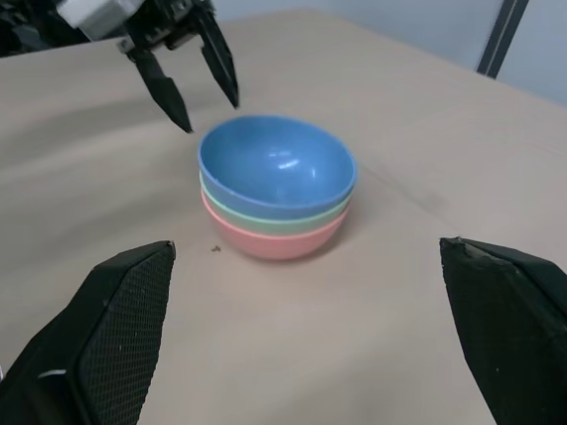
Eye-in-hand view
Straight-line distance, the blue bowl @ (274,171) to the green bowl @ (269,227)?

around 3.9 in

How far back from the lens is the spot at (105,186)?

around 15.4 in

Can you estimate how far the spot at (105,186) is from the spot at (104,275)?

around 14.0 in

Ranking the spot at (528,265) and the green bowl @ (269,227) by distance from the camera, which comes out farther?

the green bowl @ (269,227)

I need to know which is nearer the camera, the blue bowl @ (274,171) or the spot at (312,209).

the spot at (312,209)

